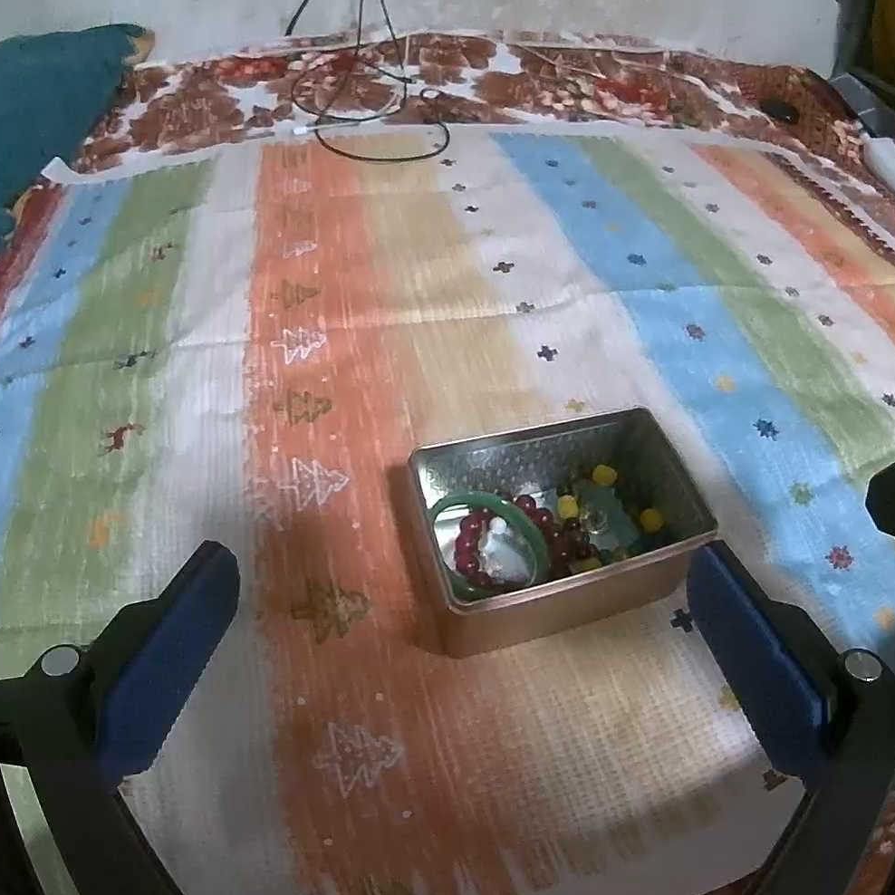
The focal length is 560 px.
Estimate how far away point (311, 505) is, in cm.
31.7
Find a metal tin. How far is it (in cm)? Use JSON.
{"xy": [530, 460], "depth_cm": 31.3}
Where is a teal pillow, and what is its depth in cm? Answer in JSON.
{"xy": [32, 96], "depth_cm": 58.2}
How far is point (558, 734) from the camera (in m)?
0.233
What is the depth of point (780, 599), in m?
0.286
